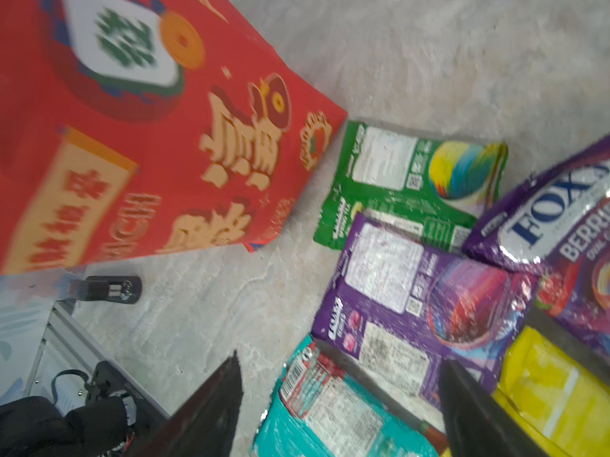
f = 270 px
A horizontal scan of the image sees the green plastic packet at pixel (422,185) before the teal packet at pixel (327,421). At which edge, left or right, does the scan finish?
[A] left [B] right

A

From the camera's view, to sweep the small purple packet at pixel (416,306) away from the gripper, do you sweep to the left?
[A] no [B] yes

A

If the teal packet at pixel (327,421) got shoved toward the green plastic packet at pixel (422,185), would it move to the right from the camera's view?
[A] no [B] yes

B

